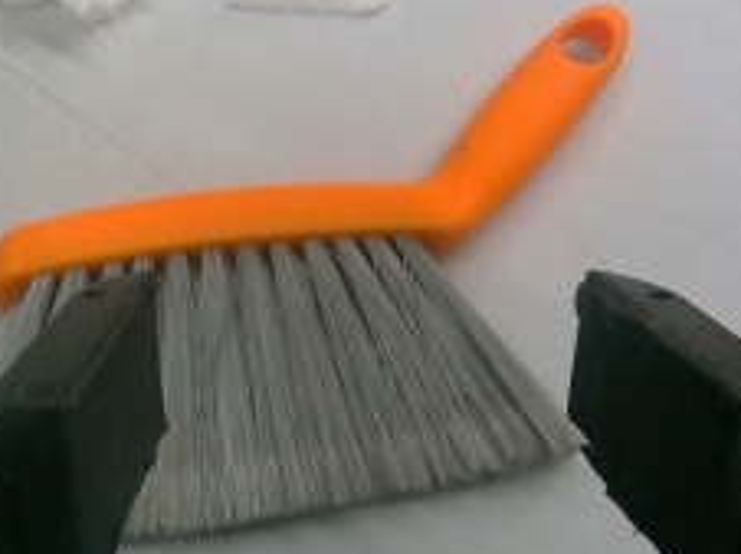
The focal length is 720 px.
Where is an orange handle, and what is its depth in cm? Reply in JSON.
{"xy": [434, 208], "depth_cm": 18.3}
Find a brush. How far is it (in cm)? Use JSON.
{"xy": [355, 398], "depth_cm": 16.1}
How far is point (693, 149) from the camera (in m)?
0.221
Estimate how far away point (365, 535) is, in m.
0.156
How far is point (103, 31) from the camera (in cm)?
22.5
